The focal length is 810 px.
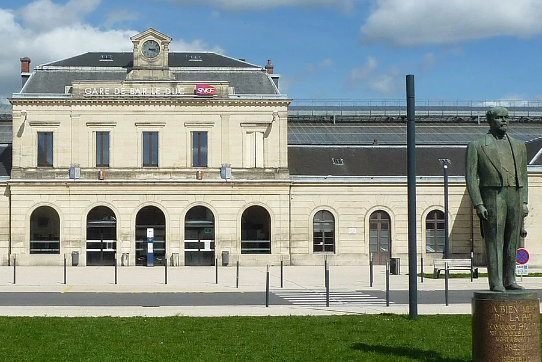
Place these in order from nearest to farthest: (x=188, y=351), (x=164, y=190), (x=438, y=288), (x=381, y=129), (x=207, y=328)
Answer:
(x=188, y=351), (x=207, y=328), (x=438, y=288), (x=164, y=190), (x=381, y=129)

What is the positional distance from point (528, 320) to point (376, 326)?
21.7 feet

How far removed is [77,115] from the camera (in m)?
48.7

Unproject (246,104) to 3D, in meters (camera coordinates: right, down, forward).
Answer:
(-1.56, -4.68, 50.13)

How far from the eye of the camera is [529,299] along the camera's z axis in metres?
11.3

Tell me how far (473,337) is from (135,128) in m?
39.9

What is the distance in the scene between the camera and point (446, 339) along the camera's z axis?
50.8 ft

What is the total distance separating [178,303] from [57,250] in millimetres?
26149

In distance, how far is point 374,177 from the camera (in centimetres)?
4953

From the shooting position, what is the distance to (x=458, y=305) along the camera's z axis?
77.9 feet

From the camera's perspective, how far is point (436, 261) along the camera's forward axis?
153 ft

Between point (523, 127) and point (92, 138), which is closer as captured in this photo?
point (92, 138)

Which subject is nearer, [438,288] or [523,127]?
[438,288]

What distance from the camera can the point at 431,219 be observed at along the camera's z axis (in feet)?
164

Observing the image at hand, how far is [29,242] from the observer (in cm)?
4735

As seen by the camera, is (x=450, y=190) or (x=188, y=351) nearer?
(x=188, y=351)

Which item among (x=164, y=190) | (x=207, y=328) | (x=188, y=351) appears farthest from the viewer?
(x=164, y=190)

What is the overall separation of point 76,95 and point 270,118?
12034 mm

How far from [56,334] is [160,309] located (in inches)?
237

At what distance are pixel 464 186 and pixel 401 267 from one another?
33.4 feet

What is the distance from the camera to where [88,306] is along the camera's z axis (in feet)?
72.9

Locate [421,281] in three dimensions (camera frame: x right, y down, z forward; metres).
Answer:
(6.28, 4.26, 34.78)

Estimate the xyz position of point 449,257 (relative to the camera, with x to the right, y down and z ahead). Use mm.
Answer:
(10328, 4485, 48571)
